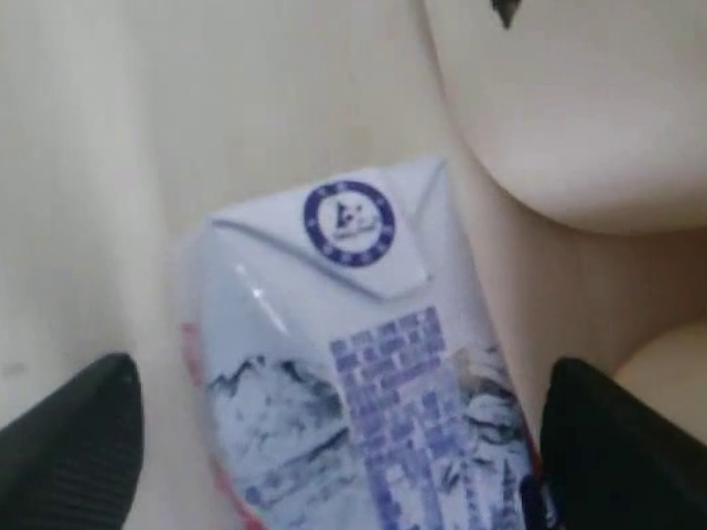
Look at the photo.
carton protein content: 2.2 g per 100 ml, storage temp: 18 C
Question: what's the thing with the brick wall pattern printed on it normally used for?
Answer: It's a carton normally used for holding a drink such as milk.

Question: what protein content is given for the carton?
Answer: The carton's protein content is given as 2.2 g per 100 ml.

Question: The surface at (51, 101) is further than the surface at (405, 231) by how much? Round it.
Answer: around 3 centimeters

Question: Find the distance between the surface at (263, 446) and the camera. Round it.
Answer: around 9 centimeters

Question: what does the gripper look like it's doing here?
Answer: picking up a drink carton

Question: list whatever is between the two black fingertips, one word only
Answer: carton

Question: Which sits closer to the camera, the surface at (112, 263) or the white-and-blue drink carton near (365, 376), in this frame?
Answer: the white-and-blue drink carton near (365, 376)

